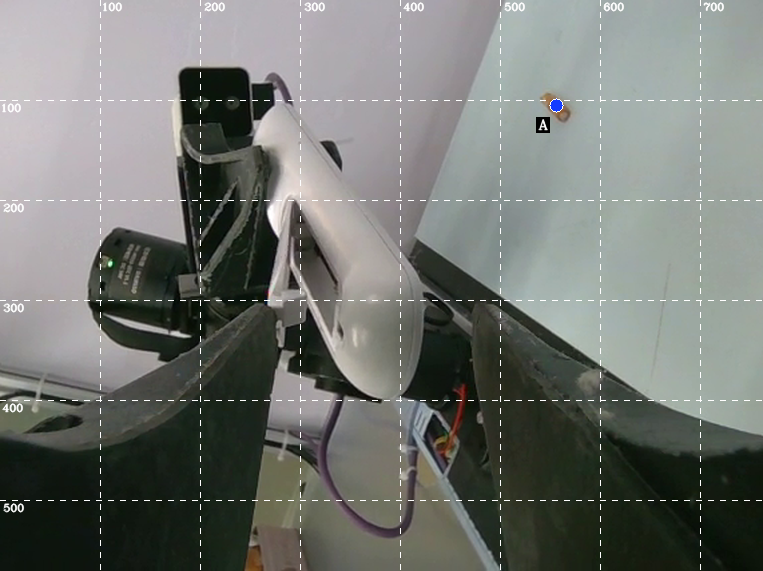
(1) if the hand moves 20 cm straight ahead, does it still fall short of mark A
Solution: Yep.
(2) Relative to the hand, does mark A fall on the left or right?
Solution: Right.
